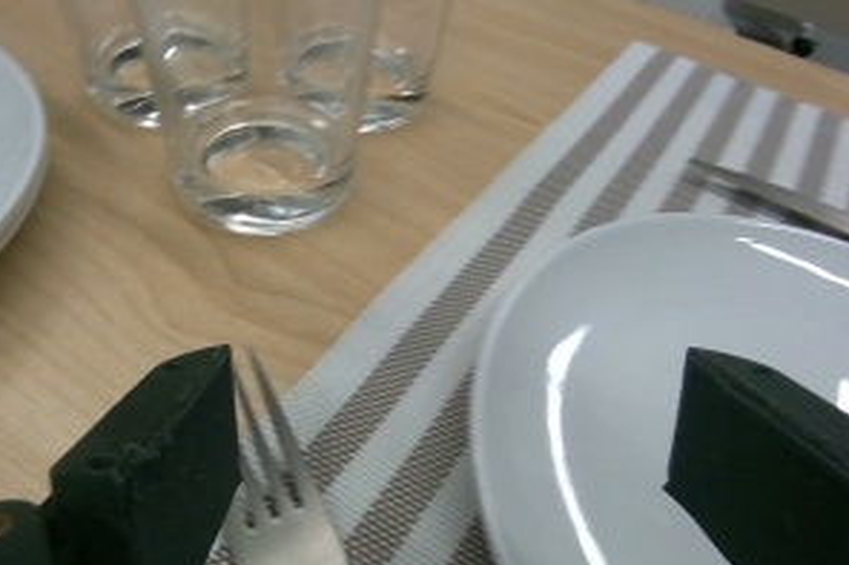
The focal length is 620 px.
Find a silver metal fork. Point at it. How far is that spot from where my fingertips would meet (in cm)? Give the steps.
Where the fingertips would meet: pixel (448, 391), depth ≈ 11.2 cm
Silver metal fork: pixel (288, 552), depth ≈ 14.2 cm
Ahead = object depth − fingertip depth = 14.2 − 11.2 = 3.0 cm
Right of the fingertips ≈ -3.4 cm
Down from the fingertips ≈ 3.9 cm
Distance = √(ahead² + right² + down²) = √(3.0² + (-3.4)² + 3.9²) = 6.0 cm
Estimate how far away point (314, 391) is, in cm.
17.2
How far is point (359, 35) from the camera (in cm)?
18.0
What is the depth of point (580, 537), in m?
0.15
